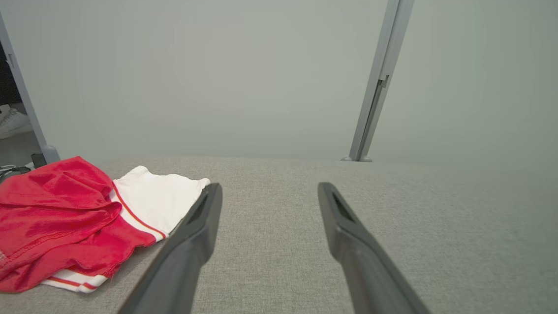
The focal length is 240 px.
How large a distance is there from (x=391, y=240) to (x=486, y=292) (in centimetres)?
10.0

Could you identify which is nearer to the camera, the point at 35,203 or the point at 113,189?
the point at 35,203

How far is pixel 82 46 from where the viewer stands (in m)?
0.616

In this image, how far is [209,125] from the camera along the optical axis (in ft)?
2.415

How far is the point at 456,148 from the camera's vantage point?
82.5cm

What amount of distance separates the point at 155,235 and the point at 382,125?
72.2 cm

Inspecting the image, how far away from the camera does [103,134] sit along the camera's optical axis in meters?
0.726

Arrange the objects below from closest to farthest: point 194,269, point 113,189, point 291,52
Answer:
point 194,269 < point 113,189 < point 291,52

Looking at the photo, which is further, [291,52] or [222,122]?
[222,122]

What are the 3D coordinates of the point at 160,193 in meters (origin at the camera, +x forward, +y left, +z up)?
(0.338, 0.168, -0.052)

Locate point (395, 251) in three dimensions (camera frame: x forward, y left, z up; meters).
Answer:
(0.271, -0.134, -0.109)

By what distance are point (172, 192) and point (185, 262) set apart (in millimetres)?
304

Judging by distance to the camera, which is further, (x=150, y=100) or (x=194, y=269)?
(x=150, y=100)

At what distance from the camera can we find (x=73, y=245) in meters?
0.226

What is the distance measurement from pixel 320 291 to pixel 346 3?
65.6cm

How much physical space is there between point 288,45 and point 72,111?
2.124 ft

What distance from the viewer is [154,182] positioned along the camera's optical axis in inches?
14.17

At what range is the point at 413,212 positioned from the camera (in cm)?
33.9

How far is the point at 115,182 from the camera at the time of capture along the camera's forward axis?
348 millimetres

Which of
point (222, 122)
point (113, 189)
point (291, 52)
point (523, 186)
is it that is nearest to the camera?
point (113, 189)

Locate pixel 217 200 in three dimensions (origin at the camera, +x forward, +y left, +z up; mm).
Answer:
(94, 24, -17)

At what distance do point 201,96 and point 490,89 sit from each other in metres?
0.865

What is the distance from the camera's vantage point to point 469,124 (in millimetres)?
785
